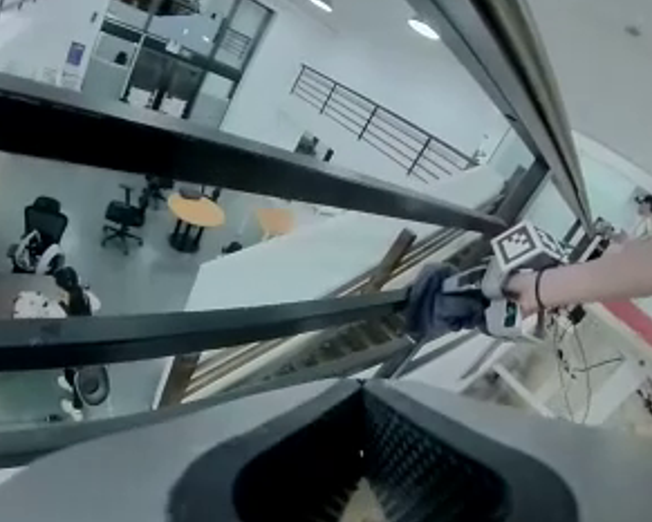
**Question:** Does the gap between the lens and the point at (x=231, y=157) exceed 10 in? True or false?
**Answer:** False

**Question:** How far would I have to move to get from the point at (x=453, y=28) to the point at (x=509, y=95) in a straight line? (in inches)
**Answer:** ~6.4 in

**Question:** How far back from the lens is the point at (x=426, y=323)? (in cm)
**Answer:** 57.9 cm or so.

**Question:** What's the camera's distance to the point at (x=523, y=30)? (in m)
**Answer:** It's roughly 0.267 m from the lens.

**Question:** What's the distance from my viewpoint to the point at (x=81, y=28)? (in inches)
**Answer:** 199.7 in, roughly.

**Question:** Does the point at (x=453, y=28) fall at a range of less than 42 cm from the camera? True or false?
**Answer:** True

